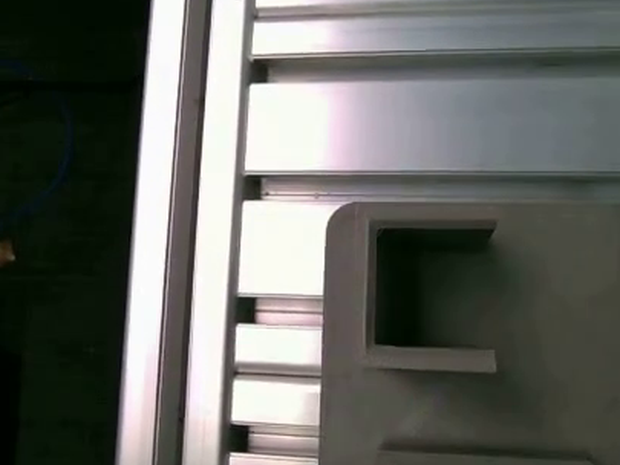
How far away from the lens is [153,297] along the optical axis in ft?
0.626

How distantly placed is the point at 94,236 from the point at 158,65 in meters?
0.956

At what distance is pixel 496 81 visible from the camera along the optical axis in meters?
0.179

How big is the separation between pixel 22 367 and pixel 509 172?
3.576ft

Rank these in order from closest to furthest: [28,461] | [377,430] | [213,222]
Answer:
[377,430]
[213,222]
[28,461]

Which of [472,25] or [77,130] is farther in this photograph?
[77,130]

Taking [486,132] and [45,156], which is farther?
[45,156]

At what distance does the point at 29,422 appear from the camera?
1060 mm

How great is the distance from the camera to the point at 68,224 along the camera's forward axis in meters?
1.103

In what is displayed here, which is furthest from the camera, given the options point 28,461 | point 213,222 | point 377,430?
point 28,461

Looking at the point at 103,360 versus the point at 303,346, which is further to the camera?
the point at 103,360

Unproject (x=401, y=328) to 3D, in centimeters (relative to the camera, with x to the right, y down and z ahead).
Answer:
(2.5, 2.5, 15.9)

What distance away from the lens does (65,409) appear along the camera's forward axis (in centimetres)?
105.8

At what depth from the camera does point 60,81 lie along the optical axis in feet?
3.777

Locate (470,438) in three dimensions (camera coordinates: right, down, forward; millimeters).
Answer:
(42, 53, 152)

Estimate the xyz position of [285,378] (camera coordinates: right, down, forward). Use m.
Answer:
(-0.007, 0.044, 0.182)

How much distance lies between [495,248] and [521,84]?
54 mm

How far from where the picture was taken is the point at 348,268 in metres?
0.155

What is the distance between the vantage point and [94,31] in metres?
1.158

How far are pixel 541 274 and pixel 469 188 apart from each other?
3.6cm

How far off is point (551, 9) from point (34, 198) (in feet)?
3.600

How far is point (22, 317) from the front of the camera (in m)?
1.090

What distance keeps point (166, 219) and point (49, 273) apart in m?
0.994
